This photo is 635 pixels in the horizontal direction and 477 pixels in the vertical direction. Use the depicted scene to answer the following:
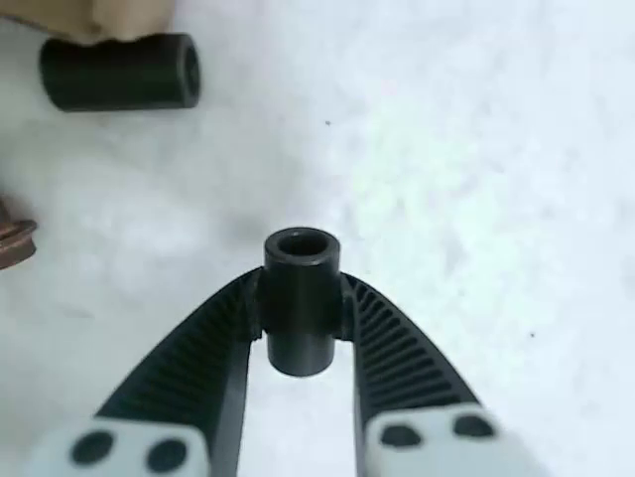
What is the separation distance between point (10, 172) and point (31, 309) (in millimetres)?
49

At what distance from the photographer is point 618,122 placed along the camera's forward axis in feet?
0.45

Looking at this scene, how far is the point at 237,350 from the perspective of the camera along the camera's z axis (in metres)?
0.10

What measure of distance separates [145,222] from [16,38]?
63 millimetres

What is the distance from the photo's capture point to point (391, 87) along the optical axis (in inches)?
5.27

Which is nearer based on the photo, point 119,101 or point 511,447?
point 511,447

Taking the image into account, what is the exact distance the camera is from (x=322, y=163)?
14.2 centimetres

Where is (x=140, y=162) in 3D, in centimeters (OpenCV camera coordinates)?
(-6.0, -2.4, 14.2)

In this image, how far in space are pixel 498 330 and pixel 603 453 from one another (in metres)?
0.08

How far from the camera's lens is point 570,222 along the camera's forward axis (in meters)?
0.15

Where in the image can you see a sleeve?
[300, 260]

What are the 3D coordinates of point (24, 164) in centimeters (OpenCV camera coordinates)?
(-9.5, -2.3, 13.9)

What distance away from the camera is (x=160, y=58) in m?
0.12

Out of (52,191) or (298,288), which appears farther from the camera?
(52,191)

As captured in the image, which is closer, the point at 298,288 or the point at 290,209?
the point at 298,288

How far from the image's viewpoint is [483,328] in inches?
6.51

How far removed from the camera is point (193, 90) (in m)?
0.13

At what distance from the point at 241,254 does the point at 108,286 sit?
0.156ft
